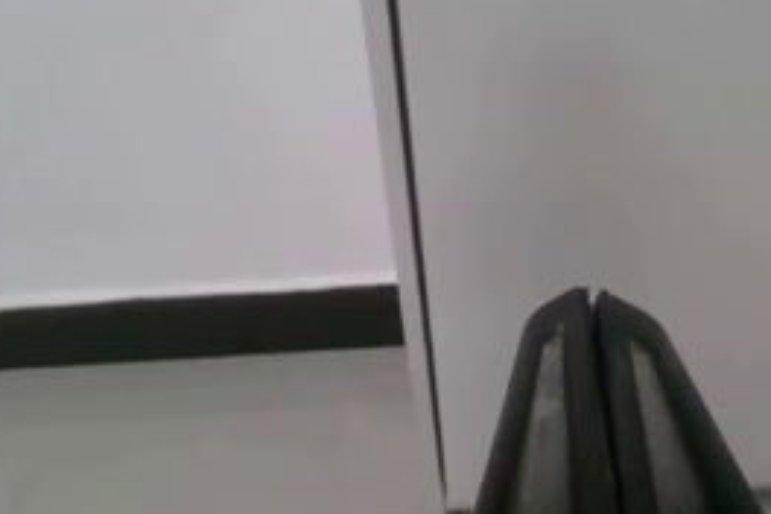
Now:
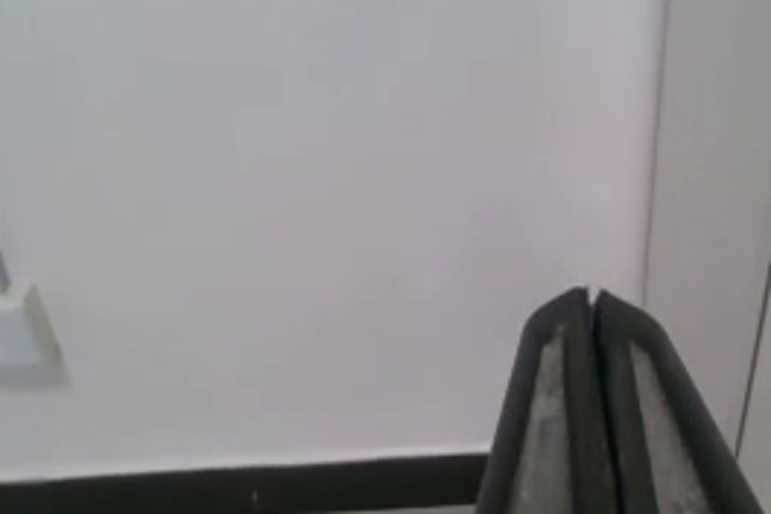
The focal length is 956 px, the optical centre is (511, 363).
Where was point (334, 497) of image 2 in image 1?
[58, 350]
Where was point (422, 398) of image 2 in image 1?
[140, 223]
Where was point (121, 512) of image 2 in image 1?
out of view
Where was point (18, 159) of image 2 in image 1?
out of view
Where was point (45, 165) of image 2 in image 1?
out of view
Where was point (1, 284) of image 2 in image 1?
out of view
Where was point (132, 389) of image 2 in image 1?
out of view
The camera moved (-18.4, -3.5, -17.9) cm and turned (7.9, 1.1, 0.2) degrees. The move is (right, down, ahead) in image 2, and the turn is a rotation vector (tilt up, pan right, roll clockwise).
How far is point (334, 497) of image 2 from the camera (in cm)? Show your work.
In image 1: (58, 350)
Lens distortion: small
With the camera's turn undone = (58, 350) rotated by (-7.9, -1.1, -0.2) degrees = (32, 485)
Shift in x = 32 - 334 = -302 px
Pixels from centre = 32 - 511 = -479 px
Depth = (focal length * move right - pixels from centre * move ahead) / shift = (956 * (-18.4) - (-479) * (-17.9)) / (-302) = (-17590.4 - 8574.1) / (-302) = -26164.5 / (-302) = 86.6 cm
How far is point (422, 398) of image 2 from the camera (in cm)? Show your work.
In image 1: (140, 223)
Lens distortion: small
With the camera's turn undone = (140, 223) rotated by (-7.9, -1.1, -0.2) degrees = (122, 357)
Shift in x = 122 - 422 = -300 px
Pixels from centre = 122 - 511 = -389 px
Depth = (focal length * move right - pixels from centre * move ahead) / shift = (956 * (-18.4) - (-389) * (-17.9)) / (-300) = (-17590.4 - 6963.1) / (-300) = -24553.5 / (-300) = 81.8 cm
